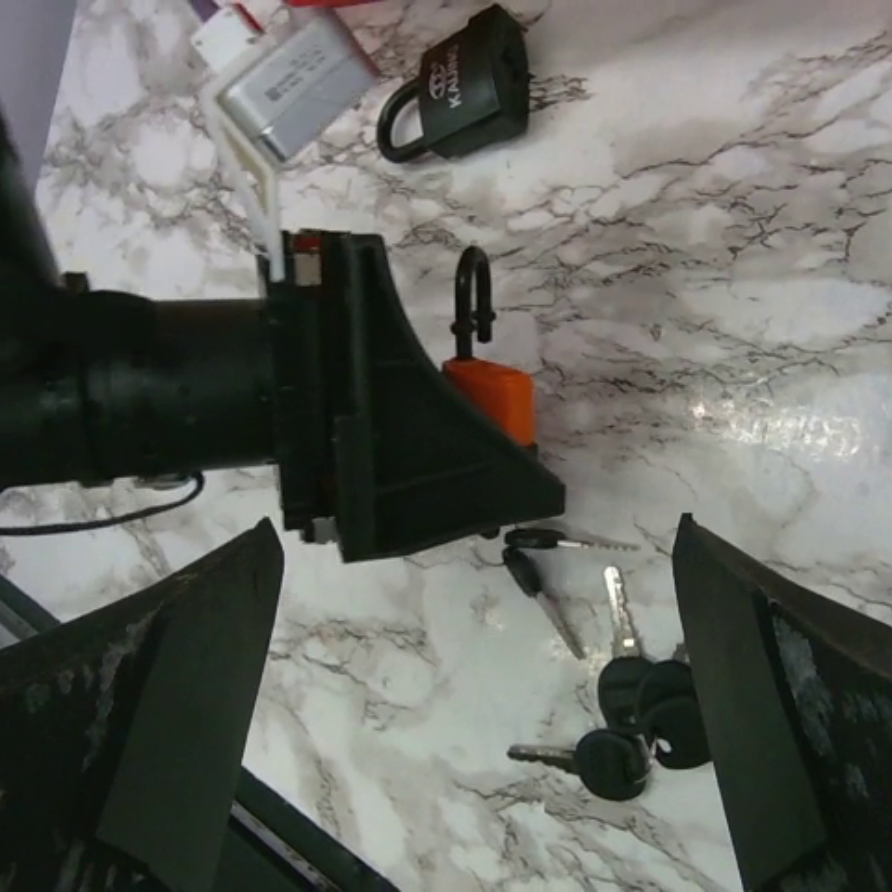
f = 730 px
If the arm reached for the image centre instead of the silver key blade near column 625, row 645, which way would it be off from the silver key blade, left or right?
a. left
b. right
Answer: a
In a mirror-image copy of the picture, is the black padlock near column 469, row 88 farther left than the silver key blade?
a. yes
b. no
Answer: b
